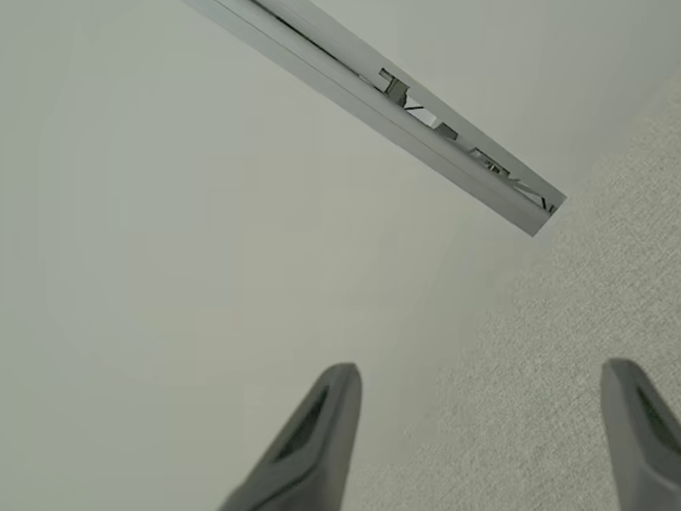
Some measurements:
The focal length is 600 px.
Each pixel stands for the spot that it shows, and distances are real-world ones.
- distance pixel column 539, row 178 to pixel column 504, row 136: 7 cm
- less depth (pixel column 592, row 312 vs pixel column 412, row 156): pixel column 592, row 312
- closer to viewer pixel column 539, row 178 vs pixel column 645, row 46: pixel column 645, row 46
- pixel column 504, row 136 camera depth: 64 cm
- estimated depth of pixel column 256, row 13: 59 cm
- pixel column 136, row 56 z distance from camera: 62 cm
